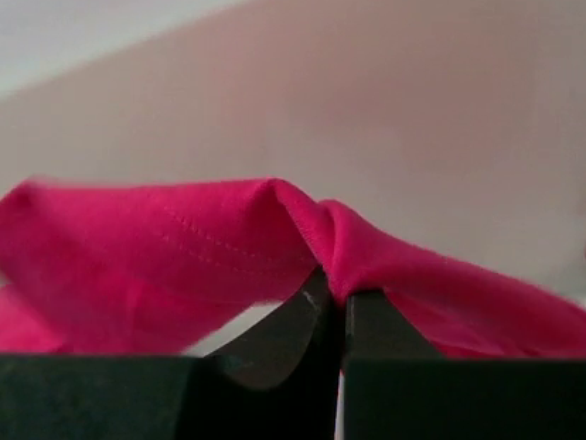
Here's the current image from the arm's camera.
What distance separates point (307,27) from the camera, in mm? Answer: Point (307,27) sits about 561 mm away.
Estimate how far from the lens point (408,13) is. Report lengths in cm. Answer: The depth is 52.7 cm.
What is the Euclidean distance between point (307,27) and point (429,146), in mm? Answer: Best guess: 198 mm.
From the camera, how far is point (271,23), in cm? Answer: I'd estimate 56.6 cm.
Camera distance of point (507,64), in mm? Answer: I'd say 543 mm.
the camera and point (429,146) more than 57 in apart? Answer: no
